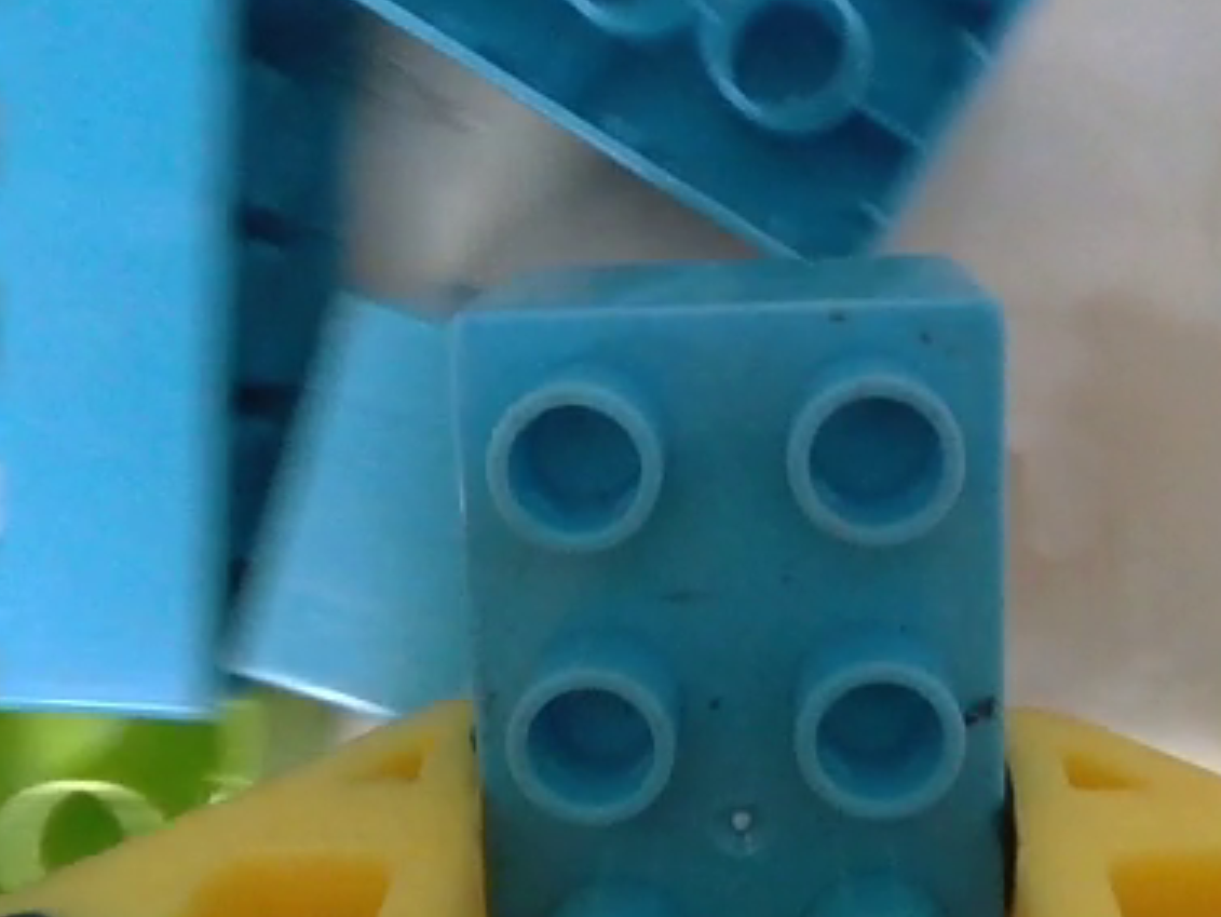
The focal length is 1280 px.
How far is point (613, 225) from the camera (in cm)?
13.0
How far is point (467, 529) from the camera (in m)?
0.073
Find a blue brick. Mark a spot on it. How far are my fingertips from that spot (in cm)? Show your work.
Where the fingertips would meet: at (754, 780), depth: about 9.3 cm
Blue brick: at (733, 464), depth: about 7.2 cm
Forward = object depth - fingertip depth = 7.2 - 9.3 = -2.1 cm
Right of the fingertips: about -0.1 cm
Down from the fingertips: about -2.6 cm
Distance = sqrt(forward^2 + right^2 + down^2) = sqrt((-2.1)^2 + (-0.1)^2 + (-2.6)^2) = 3.3 cm
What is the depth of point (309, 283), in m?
0.121
